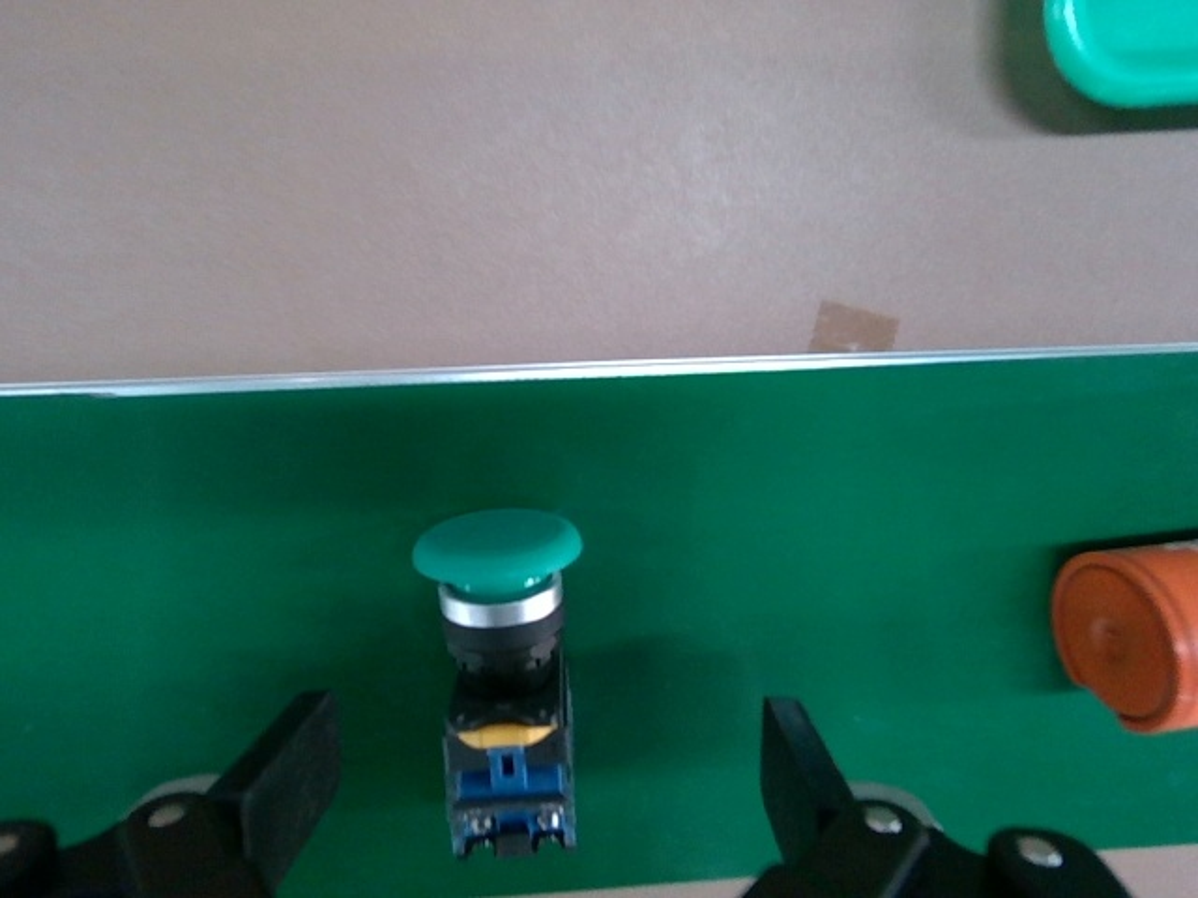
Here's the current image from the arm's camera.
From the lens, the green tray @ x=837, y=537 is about eight inches away.
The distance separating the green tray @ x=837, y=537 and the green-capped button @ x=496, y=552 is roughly four inches.
